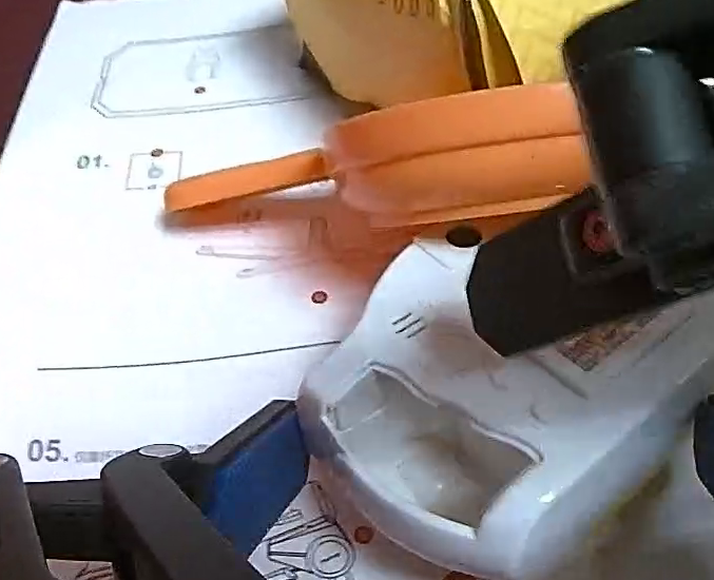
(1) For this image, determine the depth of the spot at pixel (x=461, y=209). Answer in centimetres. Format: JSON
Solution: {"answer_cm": 15.3}
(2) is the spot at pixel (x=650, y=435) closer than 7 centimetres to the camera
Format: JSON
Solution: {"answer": false}
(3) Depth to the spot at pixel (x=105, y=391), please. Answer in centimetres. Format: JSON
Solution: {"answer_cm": 19.5}
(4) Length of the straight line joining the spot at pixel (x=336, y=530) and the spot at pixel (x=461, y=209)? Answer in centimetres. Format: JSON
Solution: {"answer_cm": 7.5}
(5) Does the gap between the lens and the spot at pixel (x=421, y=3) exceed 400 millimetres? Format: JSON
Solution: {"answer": false}
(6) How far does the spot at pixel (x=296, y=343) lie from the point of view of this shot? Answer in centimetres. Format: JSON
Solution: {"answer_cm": 19.9}
